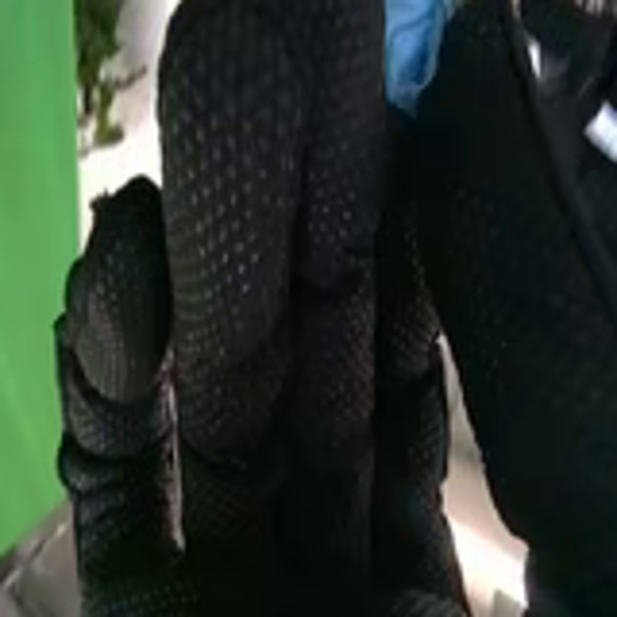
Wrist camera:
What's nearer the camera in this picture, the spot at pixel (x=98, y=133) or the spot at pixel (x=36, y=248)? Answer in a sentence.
The spot at pixel (x=36, y=248) is nearer the lens.

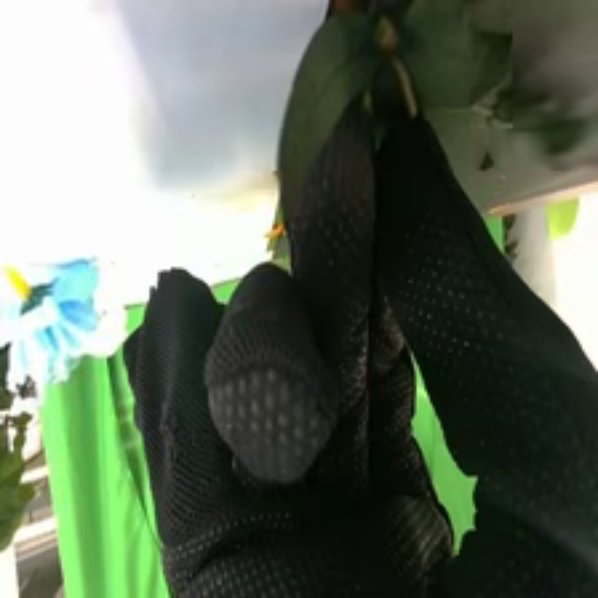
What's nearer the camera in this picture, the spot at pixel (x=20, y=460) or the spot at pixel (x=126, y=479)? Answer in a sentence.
The spot at pixel (x=126, y=479) is nearer the lens.

